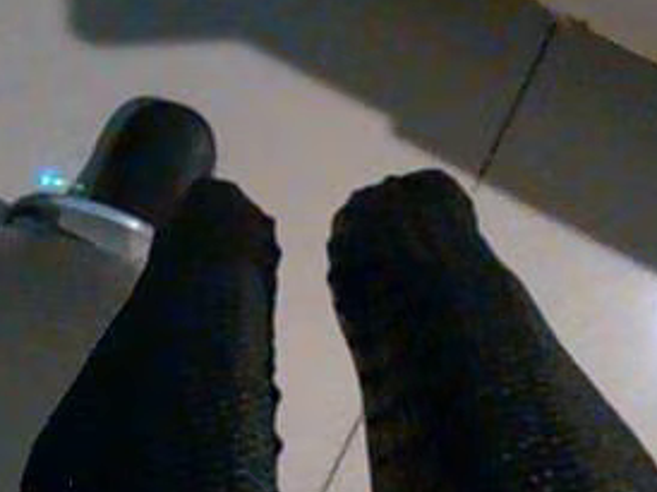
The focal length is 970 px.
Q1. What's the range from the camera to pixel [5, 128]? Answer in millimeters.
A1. 590 millimeters.

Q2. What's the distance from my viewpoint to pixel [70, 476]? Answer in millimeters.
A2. 64 millimeters.

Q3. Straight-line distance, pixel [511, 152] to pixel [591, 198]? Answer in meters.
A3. 0.061 meters.

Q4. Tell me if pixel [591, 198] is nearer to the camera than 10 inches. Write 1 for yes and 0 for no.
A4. 0

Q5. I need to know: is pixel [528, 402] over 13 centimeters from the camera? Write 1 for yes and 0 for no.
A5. 0

